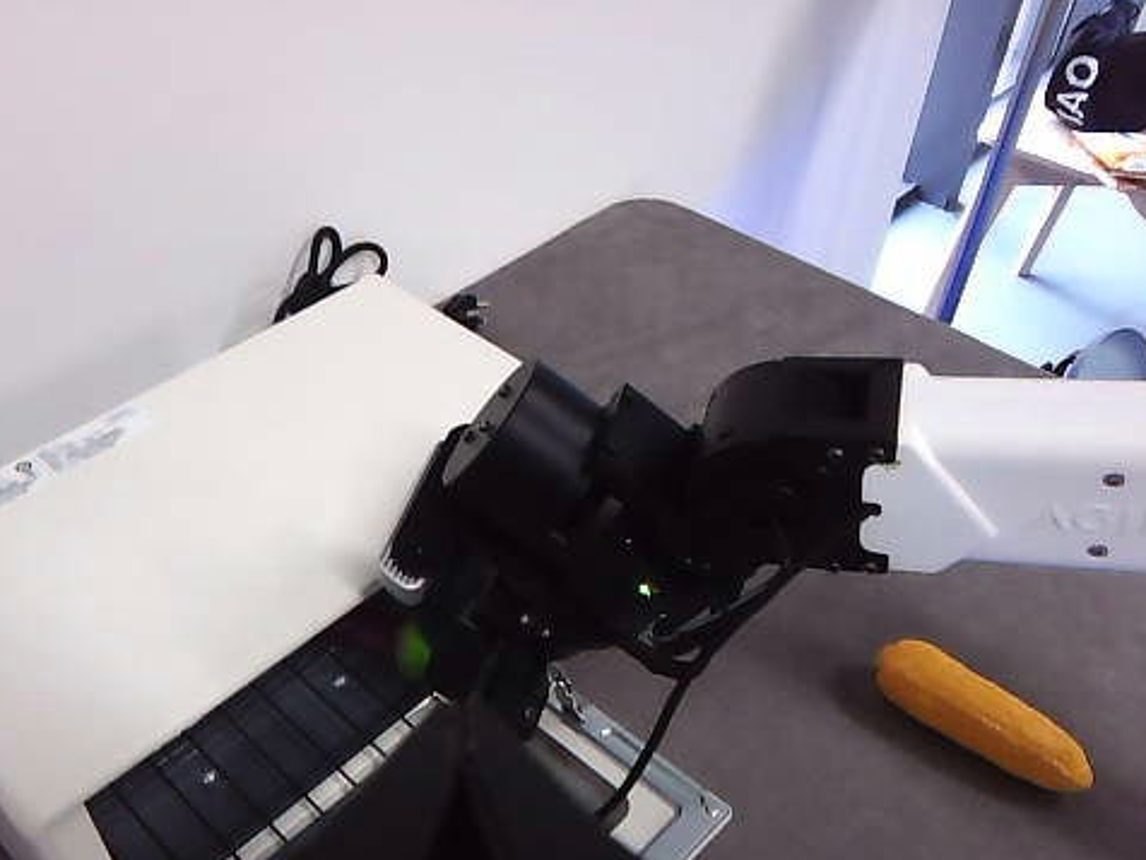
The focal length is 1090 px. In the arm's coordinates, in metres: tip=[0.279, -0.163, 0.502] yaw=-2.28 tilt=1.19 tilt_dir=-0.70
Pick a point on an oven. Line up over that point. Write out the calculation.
Oven: pixel (176, 545)
Where the gripper would land: below the image
Offset right in the image ≈ -0.151 m
Offset up in the image ≈ 0.324 m
Image right, in the arm's axes = (cos(yaw), sin(yaw)) = (cos(-2.28), sin(-2.28)) = (-0.651, -0.759)
Image up, in the arm's axes = (-sin(yaw), cos(yaw)) = (0.759, -0.651)
Move = offset right · image right + offset up · image up = -0.151 · (-0.651, -0.759) + 0.324 · (0.759, -0.651) = (0.344, -0.096) m
New position = tip + move = (0.279, -0.163) + (0.344, -0.096) = (0.623, -0.259) m
Distance to move = √(0.344² + (-0.096)²) = 0.357 m
Lined up before moving (within 0.02 m)? 0.357 ≥ 0.02, so no
